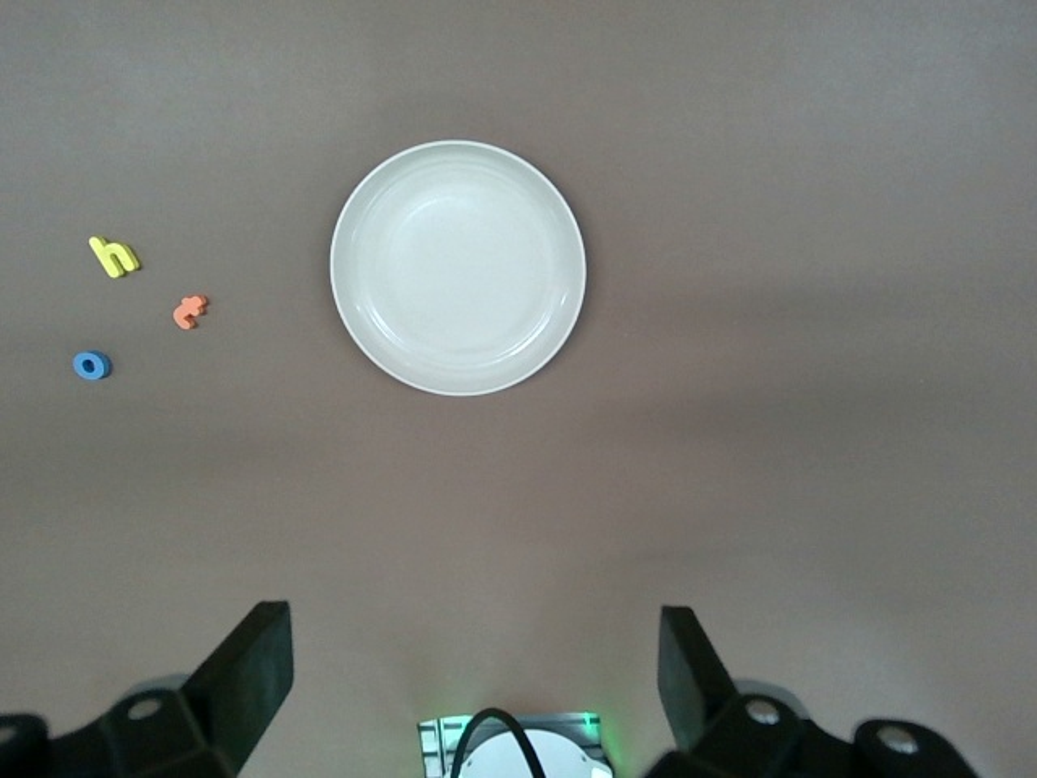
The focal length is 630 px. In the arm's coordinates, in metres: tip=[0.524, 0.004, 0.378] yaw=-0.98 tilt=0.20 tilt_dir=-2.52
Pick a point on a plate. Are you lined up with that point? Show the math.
Plate: pixel (459, 263)
Going straight down, the gripper lands at: (501, 323)
Error right in the picture ≈ -0.033 m
Error up in the picture ≈ 0.050 m
Picture right, in the arm's axes = (cos(yaw), sin(yaw)) = (cos(-0.98), sin(-0.98)) = (0.557, -0.830)
Picture up, in the arm's axes = (-sin(yaw), cos(yaw)) = (0.830, 0.557)
Move = error right × picture right + error up × picture up = -0.033 × (0.557, -0.830) + 0.050 × (0.830, 0.557) = (0.023, 0.055) m
Target = tip + move = (0.524, 0.004) + (0.023, 0.055) = (0.547, 0.059) m
Length of the move = √(0.023² + 0.055²) = 0.060 m
Lined up (within 0.02 m)? 0.060 ≥ 0.02, so no
